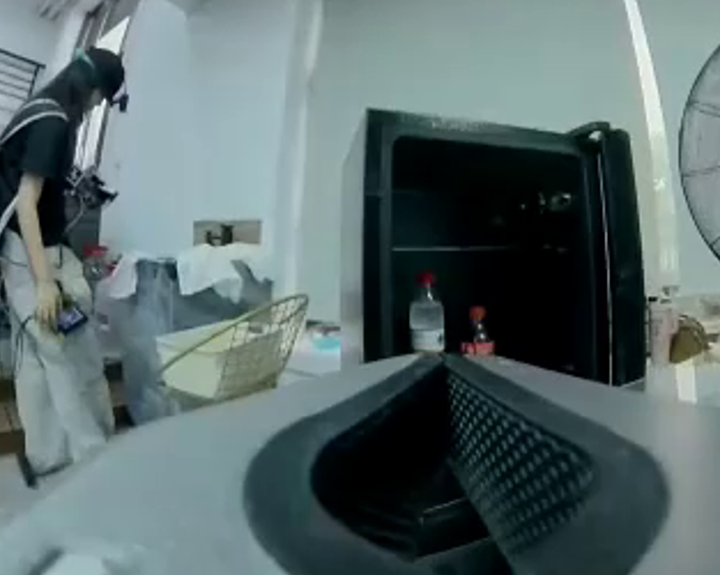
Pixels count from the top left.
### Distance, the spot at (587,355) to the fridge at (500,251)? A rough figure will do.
Approx. 24 cm

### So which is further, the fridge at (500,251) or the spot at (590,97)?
The spot at (590,97)

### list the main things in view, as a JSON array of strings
["person", "mini fridge", "bottle with clear liquid", "bottle with dark liquid", "wire basket", "fan", "gripper"]

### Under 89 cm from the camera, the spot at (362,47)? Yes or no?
No

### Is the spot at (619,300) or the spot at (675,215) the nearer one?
The spot at (619,300)

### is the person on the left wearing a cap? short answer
yes, a dark cap

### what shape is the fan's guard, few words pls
round

